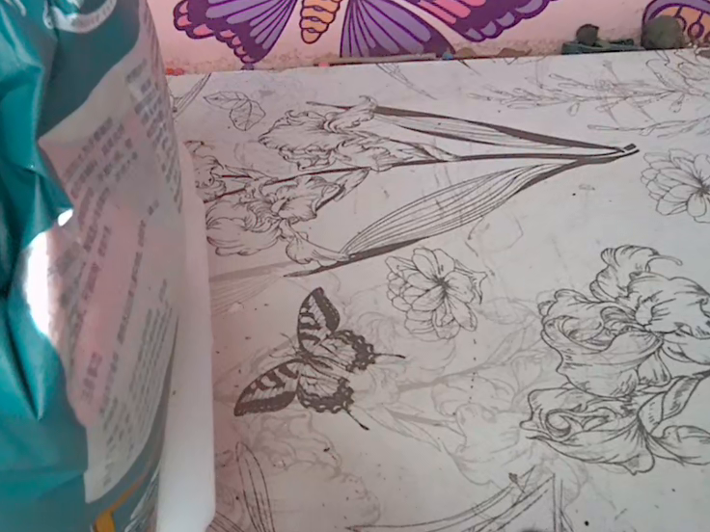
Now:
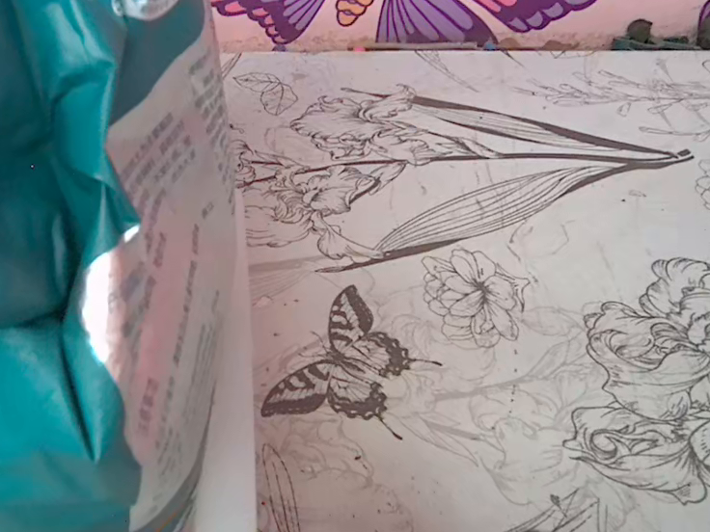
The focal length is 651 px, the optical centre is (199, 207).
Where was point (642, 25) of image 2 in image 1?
[590, 30]
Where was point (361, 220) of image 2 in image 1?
[327, 225]
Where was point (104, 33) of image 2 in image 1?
[34, 43]
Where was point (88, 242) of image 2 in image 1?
[26, 225]
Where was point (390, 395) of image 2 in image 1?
[356, 389]
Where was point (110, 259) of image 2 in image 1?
[46, 239]
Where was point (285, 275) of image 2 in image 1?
[255, 281]
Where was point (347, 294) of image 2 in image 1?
[315, 296]
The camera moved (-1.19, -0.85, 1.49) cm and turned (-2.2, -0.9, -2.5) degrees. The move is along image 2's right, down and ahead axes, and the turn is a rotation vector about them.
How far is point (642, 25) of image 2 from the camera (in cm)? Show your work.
In image 1: (590, 30)
Lens distortion: small, but non-square pixels can throw off triangulation
Depth ~ 52.0 cm
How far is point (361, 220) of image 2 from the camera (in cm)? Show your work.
In image 1: (327, 225)
Lens distortion: small
Without the rotation = (327, 225) rotated by (2.2, 0.9, 2.5) degrees = (337, 206)
Parallax in x = 337 - 361 = -24 px
Pixels from centre = 337 - 199 = 138 px
Depth = (focal length * move right - pixels from centre * move ahead) / parallax = (651 * (-1.19) - 138 * 1.49) / (-24) = (-774.69 - 205.62) / (-24) = -980.31 / (-24) = 40.8 cm
